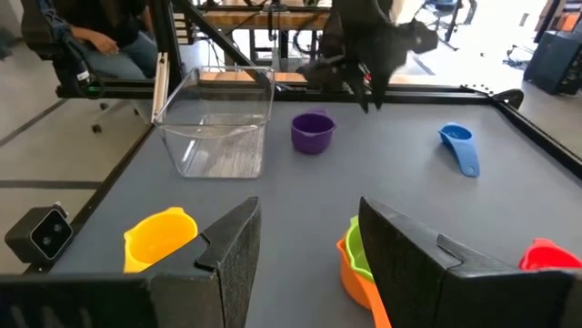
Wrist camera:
Between the surface at (329, 228) and the surface at (567, 190), the distance is 0.366 metres.
The depth at the surface at (322, 258) is 0.334 metres.
From the lens, the surface at (559, 55) is about 2.330 metres away.
Measured from the camera, the closer of the surface at (216, 36) and the surface at (68, 137) is the surface at (216, 36).
In the comparison between the surface at (567, 190) and the surface at (329, 228), the closer to the camera is the surface at (329, 228).
